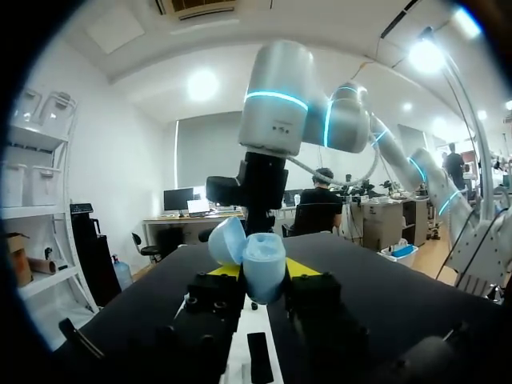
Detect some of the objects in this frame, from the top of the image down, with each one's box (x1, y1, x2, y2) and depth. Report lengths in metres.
- black computer monitor: [164, 188, 194, 211]; 2.318 m
- black computer monitor: [283, 190, 303, 206]; 2.320 m
- gray cabinet: [363, 201, 428, 250]; 1.327 m
- black office chair: [282, 203, 341, 238]; 1.462 m
- white desk: [142, 212, 243, 245]; 2.034 m
- black office chair: [131, 233, 162, 263]; 1.509 m

